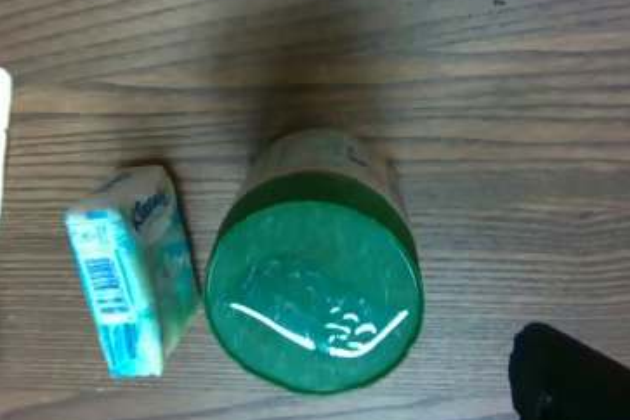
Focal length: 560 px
Query: If this photo were flipped top to bottom, would the green-lidded jar at (313, 290) appear to the left or right of the small Kleenex pack at (129, 240)?
Result: right
Query: If paper is unrolled rightward across the image from beyond both, which of the green-lidded jar at (313, 290) or the small Kleenex pack at (129, 240) vanishes under it first?
Result: the small Kleenex pack
